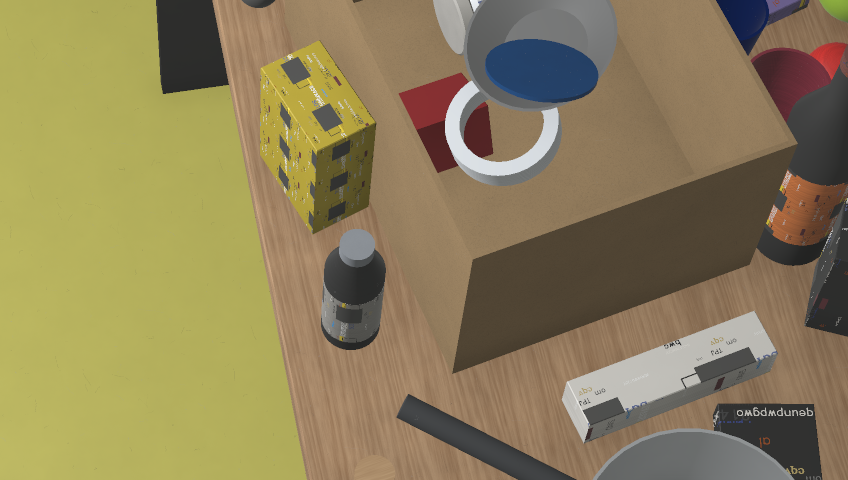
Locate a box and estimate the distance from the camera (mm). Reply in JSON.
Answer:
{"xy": [669, 376], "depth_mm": 2116}

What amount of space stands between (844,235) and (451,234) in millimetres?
355

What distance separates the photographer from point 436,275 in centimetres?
208.3

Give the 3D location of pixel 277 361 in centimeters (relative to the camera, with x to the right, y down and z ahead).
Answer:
(-18.8, 15.6, 308.9)

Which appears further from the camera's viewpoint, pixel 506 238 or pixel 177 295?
pixel 177 295

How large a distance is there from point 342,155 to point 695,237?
1.039ft

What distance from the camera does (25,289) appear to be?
3.11 m

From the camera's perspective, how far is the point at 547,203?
2233 mm

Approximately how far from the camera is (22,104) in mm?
3244

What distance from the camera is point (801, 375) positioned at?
7.119 ft

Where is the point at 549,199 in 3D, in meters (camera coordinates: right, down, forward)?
(0.116, -0.038, 2.235)

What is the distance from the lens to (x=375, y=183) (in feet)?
7.16

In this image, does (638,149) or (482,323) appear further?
(638,149)

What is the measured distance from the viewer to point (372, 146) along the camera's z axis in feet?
6.96

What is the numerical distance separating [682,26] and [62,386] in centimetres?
118.5

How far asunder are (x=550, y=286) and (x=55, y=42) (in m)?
1.40

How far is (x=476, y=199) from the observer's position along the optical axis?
7.317 ft

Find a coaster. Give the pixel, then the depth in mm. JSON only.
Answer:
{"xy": [541, 70], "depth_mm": 2098}

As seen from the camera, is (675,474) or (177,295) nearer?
(675,474)
